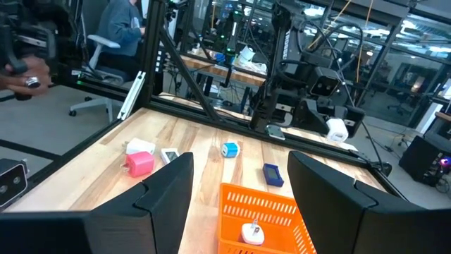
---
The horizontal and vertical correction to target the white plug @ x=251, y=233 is 27 mm to the right and 199 mm down.
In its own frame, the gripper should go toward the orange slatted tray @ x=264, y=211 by 56 mm to the right and 215 mm down.
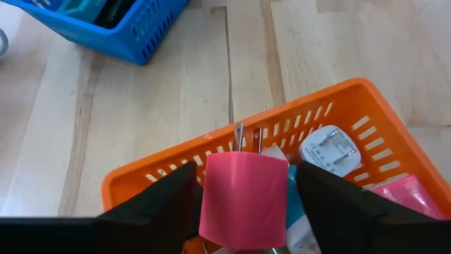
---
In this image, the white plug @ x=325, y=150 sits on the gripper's right.
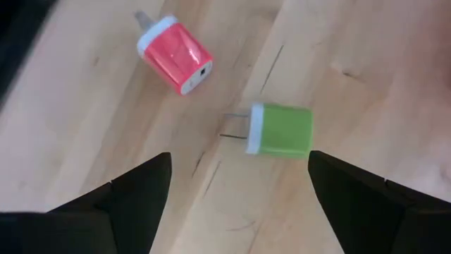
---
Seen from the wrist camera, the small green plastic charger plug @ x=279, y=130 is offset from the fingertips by 20 mm to the right.
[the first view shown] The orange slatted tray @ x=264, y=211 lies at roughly 383 mm from the camera.
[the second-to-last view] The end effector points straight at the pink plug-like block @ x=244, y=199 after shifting 3 mm to the left and 2 mm down.
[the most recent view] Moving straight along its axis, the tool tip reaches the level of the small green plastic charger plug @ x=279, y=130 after 23 mm.
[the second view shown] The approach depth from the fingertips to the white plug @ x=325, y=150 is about 20 mm.
